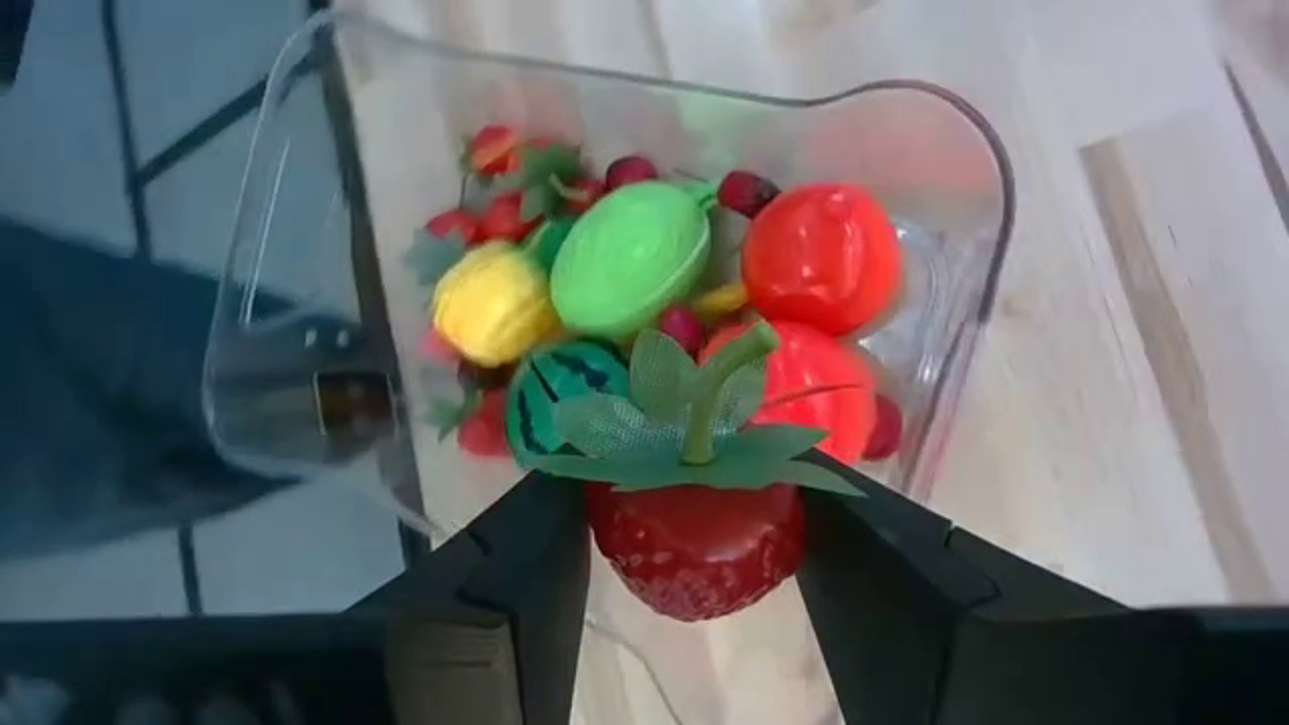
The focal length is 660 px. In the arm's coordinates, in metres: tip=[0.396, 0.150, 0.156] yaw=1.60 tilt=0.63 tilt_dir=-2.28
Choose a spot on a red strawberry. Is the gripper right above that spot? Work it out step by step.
Red strawberry: pixel (693, 542)
Spot straight below the gripper: (704, 470)
Offset right in the picture: about 0.008 m
Offset up in the picture: about -0.007 m
Picture right, in the arm's axes = (cos(yaw), sin(yaw)) = (cos(1.60), sin(1.60)) = (-0.029, 1.000)
Picture up, in the arm's axes = (-sin(yaw), cos(yaw)) = (-1.000, -0.029)
Move = offset right * picture right + offset up * picture up = 0.008 * (-0.029, 1.000) + (-0.007) * (-1.000, -0.029) = (0.007, 0.008) m
Target = tip + move = (0.396, 0.150) + (0.007, 0.008) = (0.403, 0.158) m
Distance to move = sqrt(0.007^2 + 0.008^2) = 0.011 m
Lined up (within 0.02 m)? 0.011 < 0.02, so yes
